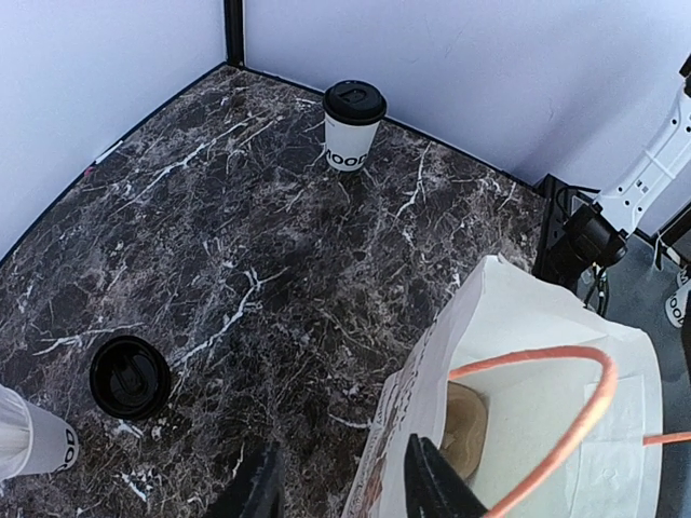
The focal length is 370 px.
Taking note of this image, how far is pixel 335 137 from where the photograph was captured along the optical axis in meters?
0.503

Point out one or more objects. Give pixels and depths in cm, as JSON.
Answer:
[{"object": "takeout coffee", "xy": [353, 124], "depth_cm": 46.5}]

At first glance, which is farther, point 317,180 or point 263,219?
point 317,180

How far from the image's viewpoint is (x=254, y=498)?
0.064 metres

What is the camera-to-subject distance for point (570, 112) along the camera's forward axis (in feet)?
1.692

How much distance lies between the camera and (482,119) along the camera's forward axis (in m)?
0.623

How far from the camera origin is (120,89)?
0.523 meters

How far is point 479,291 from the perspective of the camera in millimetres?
169

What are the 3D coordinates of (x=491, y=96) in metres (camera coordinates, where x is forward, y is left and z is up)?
(0.576, -0.276, 0.292)

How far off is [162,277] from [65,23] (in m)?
0.409

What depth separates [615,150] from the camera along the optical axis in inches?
20.22

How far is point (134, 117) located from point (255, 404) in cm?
55.7

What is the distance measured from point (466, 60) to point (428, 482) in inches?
25.70

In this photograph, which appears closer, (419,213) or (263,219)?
(263,219)

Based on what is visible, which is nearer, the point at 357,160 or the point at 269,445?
the point at 269,445

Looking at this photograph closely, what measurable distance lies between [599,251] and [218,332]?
0.485 metres

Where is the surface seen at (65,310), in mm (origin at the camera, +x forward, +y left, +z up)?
(394, 356, -65)

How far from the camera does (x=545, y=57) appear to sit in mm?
470
